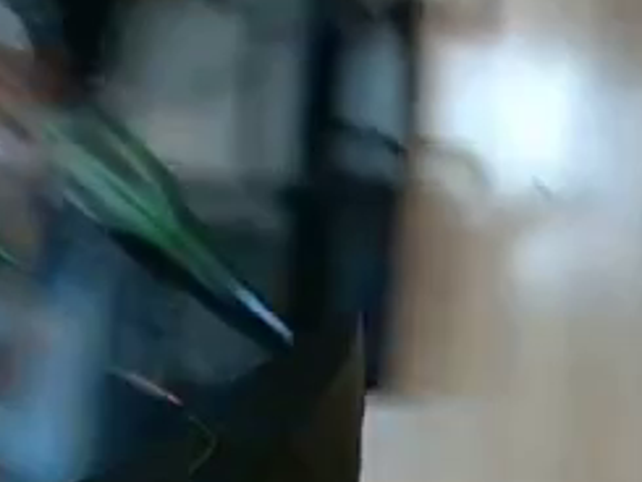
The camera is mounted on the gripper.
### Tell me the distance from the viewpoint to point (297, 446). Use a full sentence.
In this image, the depth of point (297, 446) is roughly 0.073 m.

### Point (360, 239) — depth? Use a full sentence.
Relative to the camera, point (360, 239) sits at a depth of 0.438 m.

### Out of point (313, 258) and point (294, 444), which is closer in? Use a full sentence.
Comparing point (313, 258) with point (294, 444), the nearer to the camera is point (294, 444).

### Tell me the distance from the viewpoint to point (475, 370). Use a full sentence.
From the look of it, point (475, 370) is 0.341 m from the camera.

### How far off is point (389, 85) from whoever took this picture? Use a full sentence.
Looking through the camera, point (389, 85) is about 0.444 m away.

